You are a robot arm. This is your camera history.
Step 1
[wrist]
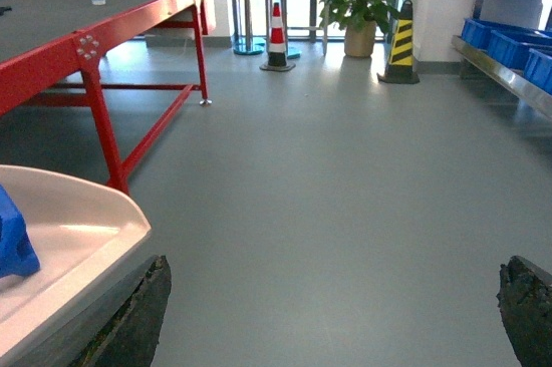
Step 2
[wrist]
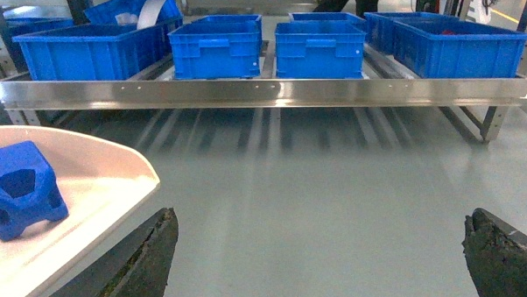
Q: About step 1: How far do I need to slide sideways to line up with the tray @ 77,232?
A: 7.0 inches to the left
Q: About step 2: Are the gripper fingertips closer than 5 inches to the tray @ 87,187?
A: no
